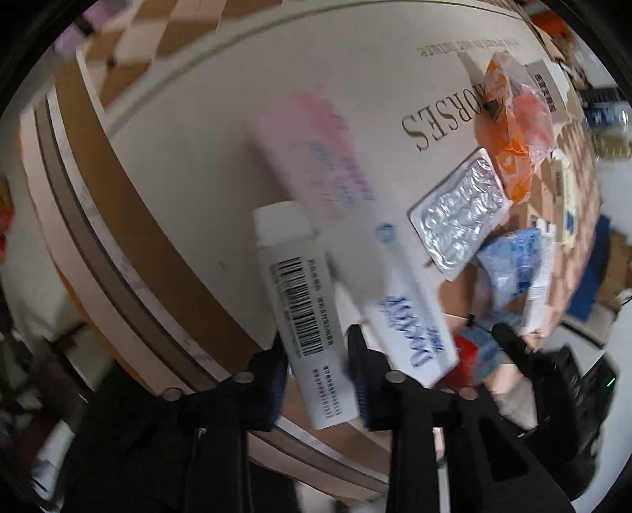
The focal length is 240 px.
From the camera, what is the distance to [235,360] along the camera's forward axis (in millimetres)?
140

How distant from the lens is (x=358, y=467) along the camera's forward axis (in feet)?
0.592

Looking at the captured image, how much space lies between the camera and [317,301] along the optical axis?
0.091 metres

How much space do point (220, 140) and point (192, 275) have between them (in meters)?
0.077

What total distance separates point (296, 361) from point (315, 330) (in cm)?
1.6

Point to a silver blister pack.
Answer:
[462, 212]

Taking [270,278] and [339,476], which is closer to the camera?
[270,278]

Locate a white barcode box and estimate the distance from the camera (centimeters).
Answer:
[304, 312], 9.1 centimeters

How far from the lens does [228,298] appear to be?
13.2cm

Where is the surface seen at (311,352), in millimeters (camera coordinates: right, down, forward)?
(-1, 33, 95)

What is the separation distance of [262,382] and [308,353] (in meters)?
0.023

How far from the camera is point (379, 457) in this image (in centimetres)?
18.4

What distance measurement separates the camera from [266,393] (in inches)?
2.95

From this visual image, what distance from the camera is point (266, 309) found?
138mm

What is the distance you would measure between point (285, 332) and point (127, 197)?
4.65 inches

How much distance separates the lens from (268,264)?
0.086m

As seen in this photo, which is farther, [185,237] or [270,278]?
[185,237]

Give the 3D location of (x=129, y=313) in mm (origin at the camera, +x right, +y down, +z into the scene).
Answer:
(-116, 27, 120)

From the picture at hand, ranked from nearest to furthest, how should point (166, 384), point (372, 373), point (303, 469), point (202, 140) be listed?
point (372, 373), point (202, 140), point (166, 384), point (303, 469)
